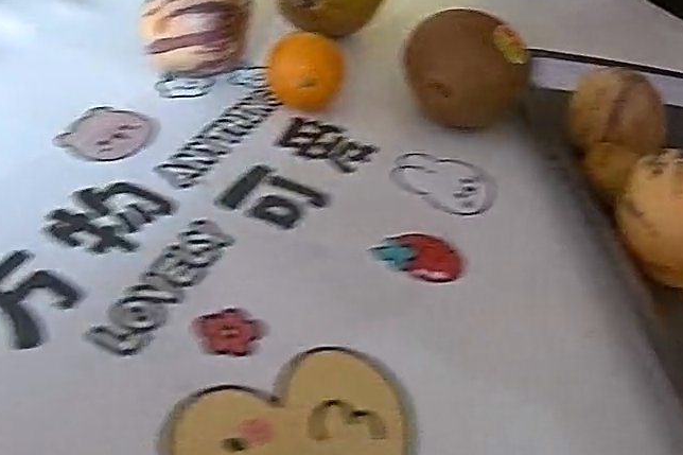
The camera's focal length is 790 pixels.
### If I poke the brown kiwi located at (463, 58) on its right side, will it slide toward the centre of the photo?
Yes

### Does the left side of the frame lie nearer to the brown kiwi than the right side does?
No

